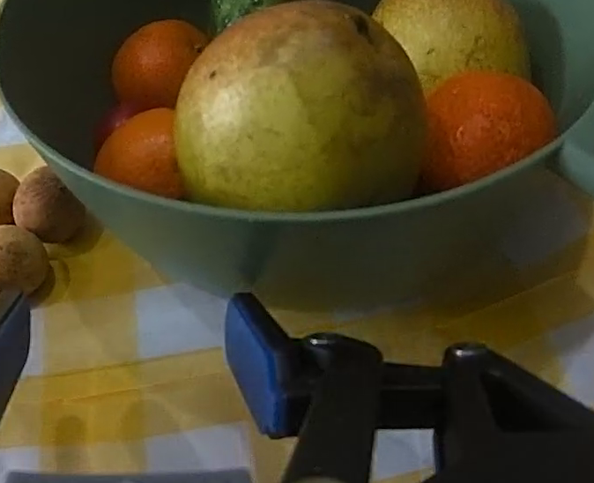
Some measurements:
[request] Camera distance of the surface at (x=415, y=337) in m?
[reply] roughly 0.202 m
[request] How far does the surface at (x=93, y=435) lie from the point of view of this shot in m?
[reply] roughly 0.188 m
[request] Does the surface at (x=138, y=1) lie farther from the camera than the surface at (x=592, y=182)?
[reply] yes
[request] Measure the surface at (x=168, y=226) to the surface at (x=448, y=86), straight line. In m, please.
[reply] roughly 0.085 m
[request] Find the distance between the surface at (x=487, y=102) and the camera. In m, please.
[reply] roughly 0.165 m
